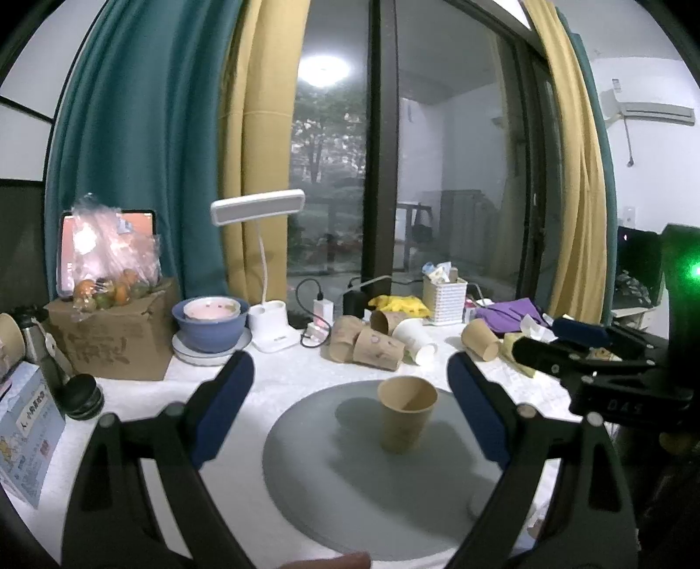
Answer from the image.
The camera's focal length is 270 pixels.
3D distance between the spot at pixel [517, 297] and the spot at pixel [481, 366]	89.1 cm.
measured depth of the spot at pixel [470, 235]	95.6 cm.
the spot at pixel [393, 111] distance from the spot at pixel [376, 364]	67.3 cm.
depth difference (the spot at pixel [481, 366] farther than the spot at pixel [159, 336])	10.2 cm.
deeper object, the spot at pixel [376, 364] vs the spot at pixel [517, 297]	The spot at pixel [517, 297].
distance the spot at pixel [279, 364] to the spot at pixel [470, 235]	84.3 cm.
